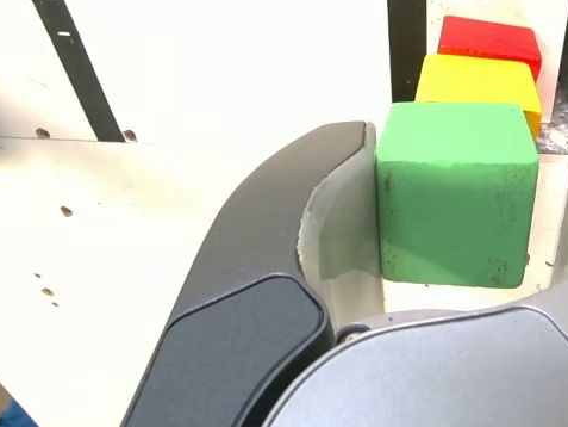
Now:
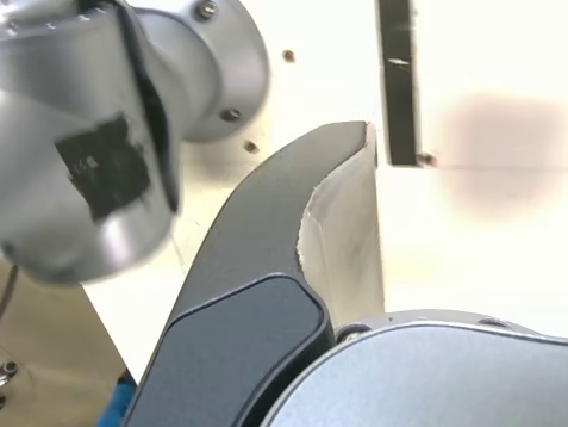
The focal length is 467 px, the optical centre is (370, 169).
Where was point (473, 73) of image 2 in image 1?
[134, 47]
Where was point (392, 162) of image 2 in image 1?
[101, 139]
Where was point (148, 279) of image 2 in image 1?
out of view
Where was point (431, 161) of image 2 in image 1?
[134, 137]
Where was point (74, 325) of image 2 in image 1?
hidden
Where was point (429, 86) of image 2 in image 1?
[101, 60]
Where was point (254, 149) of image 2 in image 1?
out of view
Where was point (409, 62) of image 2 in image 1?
[73, 35]
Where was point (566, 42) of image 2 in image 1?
[205, 14]
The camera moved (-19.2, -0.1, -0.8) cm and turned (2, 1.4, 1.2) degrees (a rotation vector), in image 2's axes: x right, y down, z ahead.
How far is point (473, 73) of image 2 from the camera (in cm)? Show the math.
Same point in image 1: (134, 47)
Lens distortion: small
With the camera's turn undone = (134, 47) rotated by (-2, -1.4, -1.2) degrees = (119, 68)
Disparity in x = 119 - 473 = -354 px
Pixels from centre = 119 - 370 = -251 px
Depth = (focal length * move right - pixels from centre * move ahead) / disparity = (467 * (-19.2) - (-251) * (-0.8)) / (-354) = (-8966.4 - 200.8) / (-354) = -9167.2 / (-354) = 25.9 cm
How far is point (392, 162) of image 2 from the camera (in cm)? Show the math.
Same point in image 1: (101, 139)
Lens distortion: small
With the camera's turn undone = (101, 139) rotated by (-2, -1.4, -1.2) degrees = (86, 161)
Disparity in x = 86 - 392 = -306 px
Pixels from centre = 86 - 370 = -284 px
Depth = (focal length * move right - pixels from centre * move ahead) / disparity = (467 * (-19.2) - (-284) * (-0.8)) / (-306) = (-8966.4 - 227.2) / (-306) = -9193.6 / (-306) = 30.0 cm
